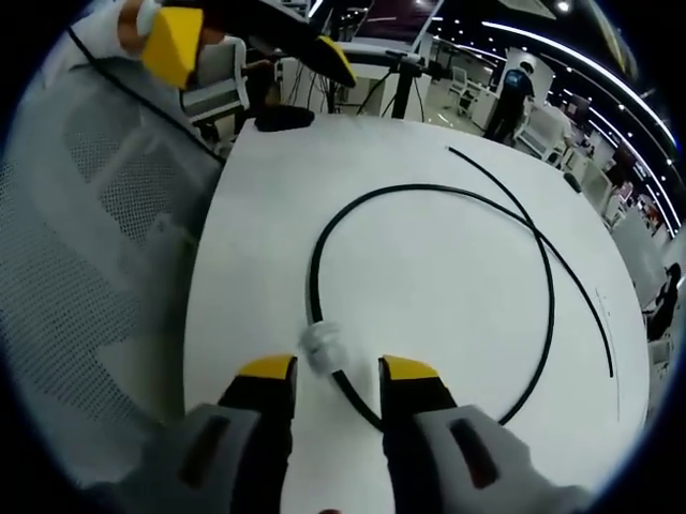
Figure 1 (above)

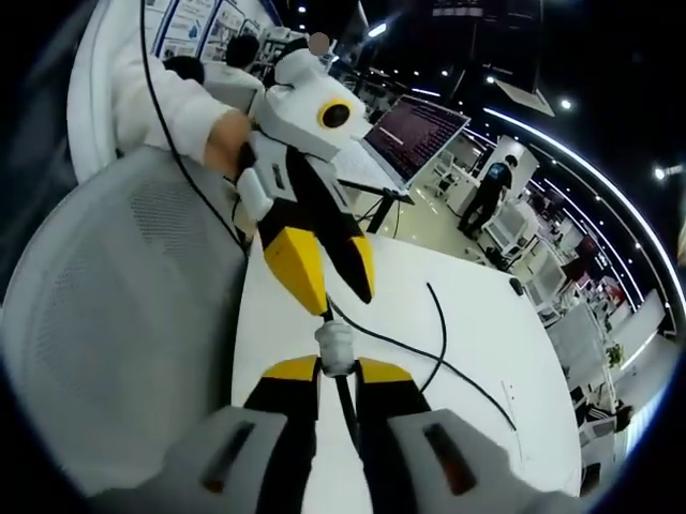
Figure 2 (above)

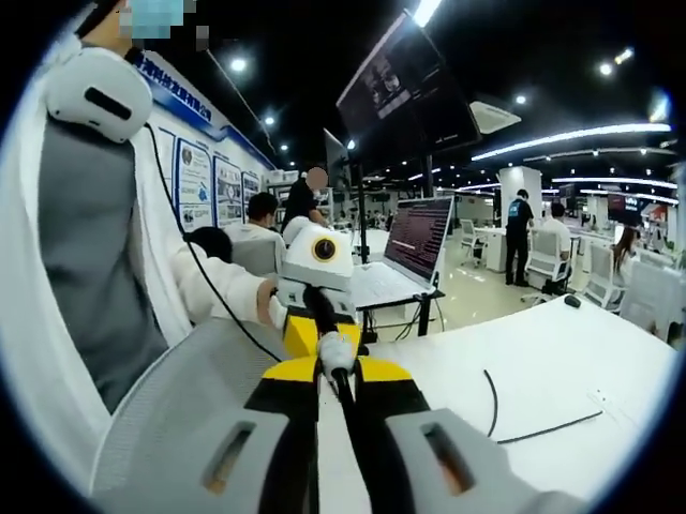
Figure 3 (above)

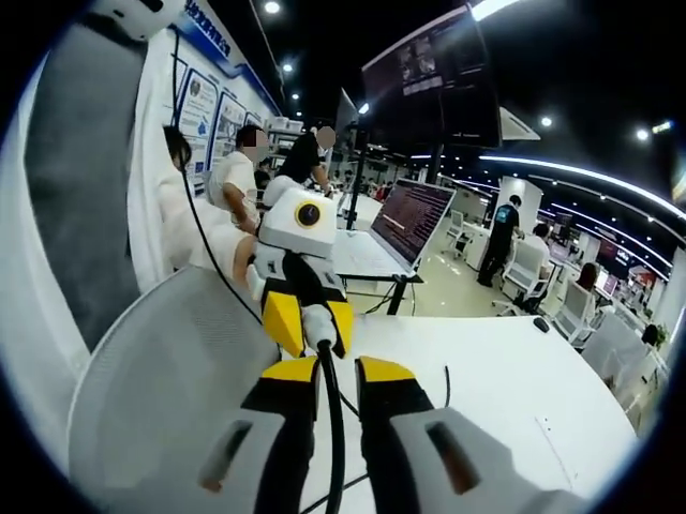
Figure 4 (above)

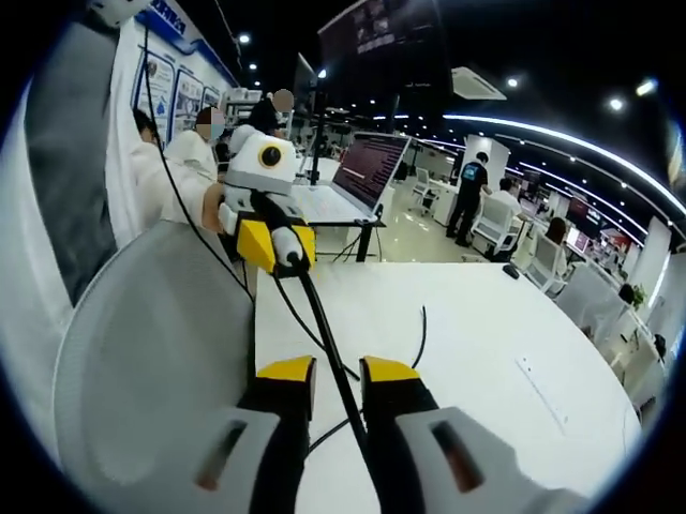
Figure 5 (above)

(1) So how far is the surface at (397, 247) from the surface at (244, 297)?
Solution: Straight line: 248.8 centimetres.
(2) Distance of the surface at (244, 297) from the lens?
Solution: The surface at (244, 297) sits about 42.5 centimetres away.
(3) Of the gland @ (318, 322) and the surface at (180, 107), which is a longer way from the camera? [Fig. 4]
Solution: It would be the surface at (180, 107).
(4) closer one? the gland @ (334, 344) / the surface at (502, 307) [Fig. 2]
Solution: The gland @ (334, 344) is closer.
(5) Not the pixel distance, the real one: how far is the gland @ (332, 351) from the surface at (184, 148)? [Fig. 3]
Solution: About 240.2 centimetres apart.
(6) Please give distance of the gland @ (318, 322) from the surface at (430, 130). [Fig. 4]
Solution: Approximately 57.8 centimetres.
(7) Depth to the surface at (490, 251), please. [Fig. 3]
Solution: 353.8 centimetres from the camera.
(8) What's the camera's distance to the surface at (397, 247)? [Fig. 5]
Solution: Estimated at 274.4 centimetres.
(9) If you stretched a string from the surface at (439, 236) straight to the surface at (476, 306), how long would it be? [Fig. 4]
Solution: It comes to 268.8 centimetres.
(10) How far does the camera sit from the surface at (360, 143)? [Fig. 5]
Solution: Its depth is about 72.6 centimetres.
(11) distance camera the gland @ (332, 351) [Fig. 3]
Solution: I'd say 11.5 centimetres.
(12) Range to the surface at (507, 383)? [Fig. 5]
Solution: 34.0 centimetres from the camera.
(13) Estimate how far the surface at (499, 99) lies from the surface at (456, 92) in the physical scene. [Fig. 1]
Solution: Around 119.4 centimetres, point to point.
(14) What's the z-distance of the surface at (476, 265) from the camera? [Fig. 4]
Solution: Approximately 356.2 centimetres.
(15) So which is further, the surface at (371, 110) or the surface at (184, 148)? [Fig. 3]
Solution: It would be the surface at (184, 148).
